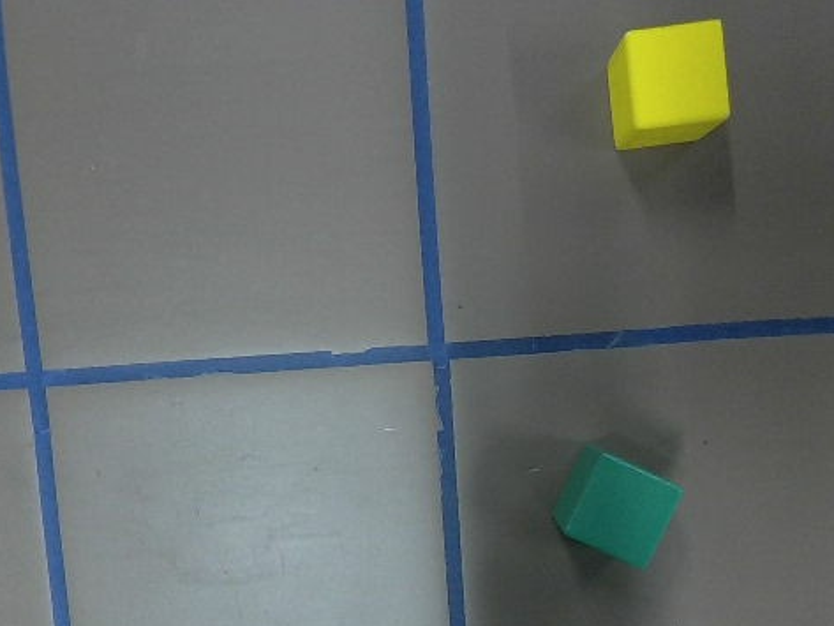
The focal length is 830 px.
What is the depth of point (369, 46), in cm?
44.6
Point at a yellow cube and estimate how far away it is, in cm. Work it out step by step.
Location: (667, 81)
Edge pixels: (609, 91), (727, 79)
Apparent size = sqrt((727 - 609)^2 + (91 - 79)^2) = 119 px
True size: about 6.0 cm
Distance = focal length * true size / apparent size = 830 * 6.0 / 119 = 41.8 cm
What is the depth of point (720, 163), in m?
0.46
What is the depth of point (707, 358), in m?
0.47
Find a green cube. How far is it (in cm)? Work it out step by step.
Location: (619, 506)
Edge pixels: (565, 484), (668, 532)
Apparent size = sqrt((668 - 565)^2 + (532 - 484)^2) = 114 px
True size: about 6.1 cm
Distance = focal length * true size / apparent size = 830 * 6.1 / 114 = 44.4 cm
